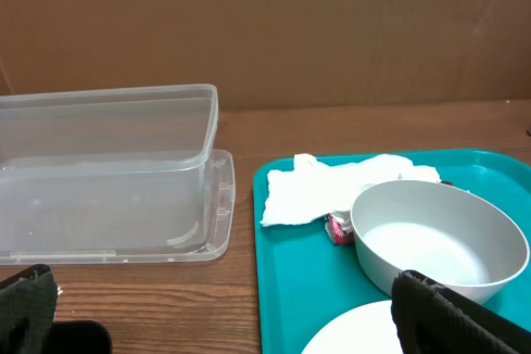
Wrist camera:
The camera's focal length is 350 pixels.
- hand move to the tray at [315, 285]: 7.3 centimetres right / 14.7 centimetres down / 14.3 centimetres forward
